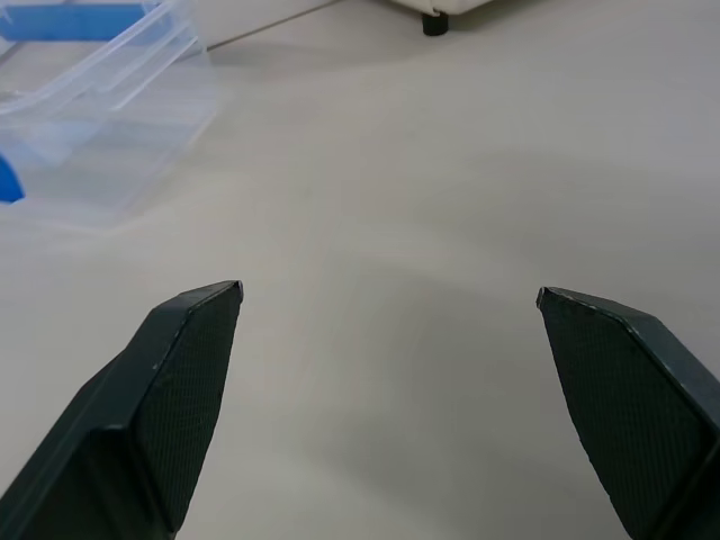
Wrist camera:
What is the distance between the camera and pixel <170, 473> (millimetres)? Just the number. 65
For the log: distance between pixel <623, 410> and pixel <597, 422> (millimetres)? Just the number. 8
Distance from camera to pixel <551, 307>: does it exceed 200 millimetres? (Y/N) N
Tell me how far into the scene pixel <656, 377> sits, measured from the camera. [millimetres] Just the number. 64
